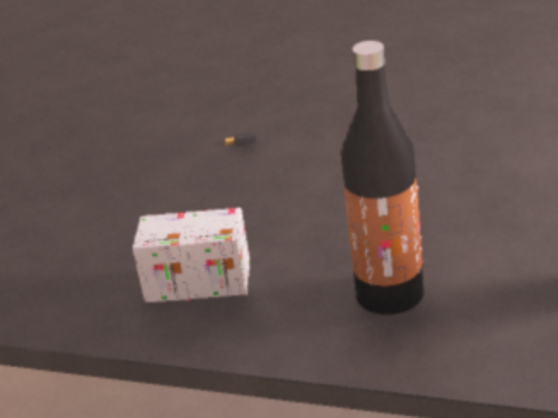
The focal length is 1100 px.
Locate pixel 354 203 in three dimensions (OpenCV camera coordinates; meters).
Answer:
(0.078, -0.005, 1.134)

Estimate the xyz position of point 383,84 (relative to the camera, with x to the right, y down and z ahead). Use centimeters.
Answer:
(10.2, -12.3, 107.5)

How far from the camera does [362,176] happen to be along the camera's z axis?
110.5 centimetres

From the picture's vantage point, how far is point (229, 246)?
1.223 meters

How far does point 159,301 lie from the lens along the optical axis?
1267mm

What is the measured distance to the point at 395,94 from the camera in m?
1.622

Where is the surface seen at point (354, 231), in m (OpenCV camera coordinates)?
(0.079, 0.023, 1.157)

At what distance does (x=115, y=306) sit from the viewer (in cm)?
127.2

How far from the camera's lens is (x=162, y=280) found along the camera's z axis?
1.251m

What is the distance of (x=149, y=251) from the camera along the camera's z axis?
123.0 cm

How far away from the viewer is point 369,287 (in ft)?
3.883

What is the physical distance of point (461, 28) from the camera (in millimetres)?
1792
